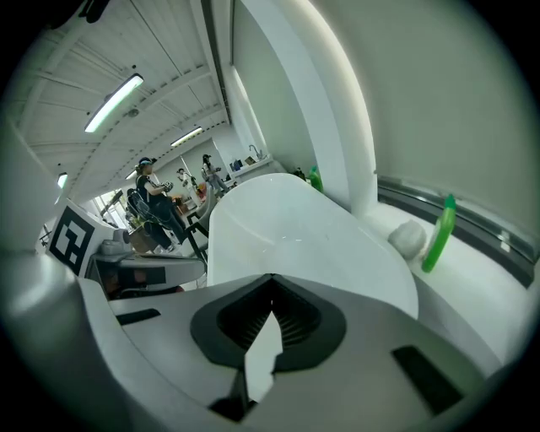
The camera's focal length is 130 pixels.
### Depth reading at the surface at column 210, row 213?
33.9 inches

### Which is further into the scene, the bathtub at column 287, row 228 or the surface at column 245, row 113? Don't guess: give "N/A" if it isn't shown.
the surface at column 245, row 113

